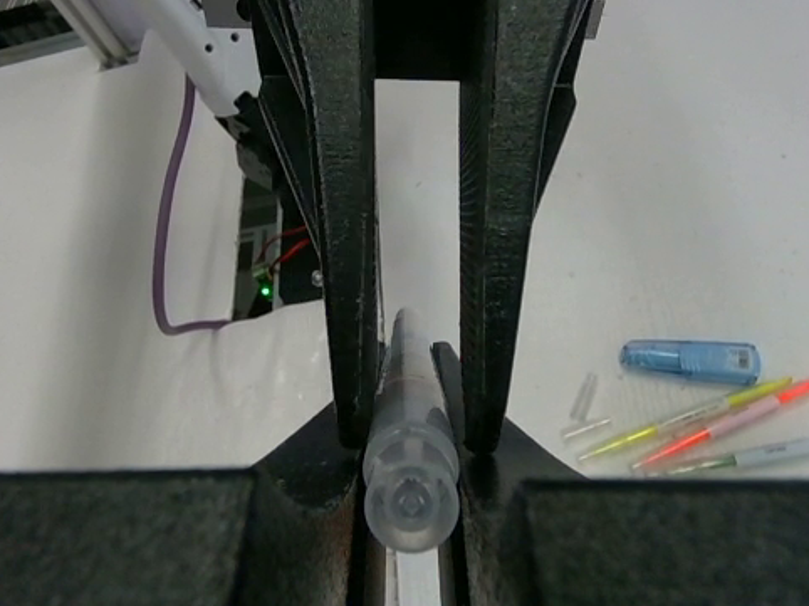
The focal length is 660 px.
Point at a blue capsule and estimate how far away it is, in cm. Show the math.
Location: (692, 356)
Opposite edges: (619, 355), (760, 366)
Size in the image = √((760 - 619)² + (366 - 355)²) = 141 px
Real size ≈ 8.7 cm
Distance from the camera = focal length × real size / size in the image = 660 × 8.7 / 141 = 40.7 cm
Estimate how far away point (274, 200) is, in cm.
58.7
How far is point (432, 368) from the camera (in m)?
0.12
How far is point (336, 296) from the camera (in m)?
0.08
